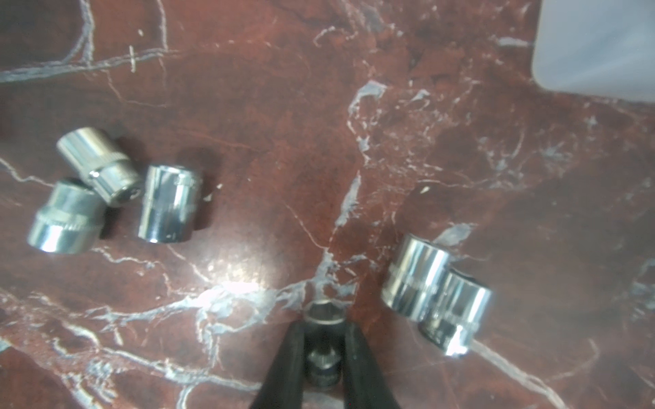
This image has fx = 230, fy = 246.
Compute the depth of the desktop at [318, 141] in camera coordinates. Approx. 9.3 cm
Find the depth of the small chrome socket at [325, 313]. Approx. 9.2 cm
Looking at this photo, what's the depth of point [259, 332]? Approx. 10.0 cm
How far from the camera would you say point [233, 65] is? Approx. 9.2 cm
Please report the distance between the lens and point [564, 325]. Approx. 9.6 cm
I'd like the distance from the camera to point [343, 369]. Approx. 8.4 cm
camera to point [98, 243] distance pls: Approx. 9.9 cm
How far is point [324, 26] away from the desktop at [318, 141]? Approx. 4.1 cm
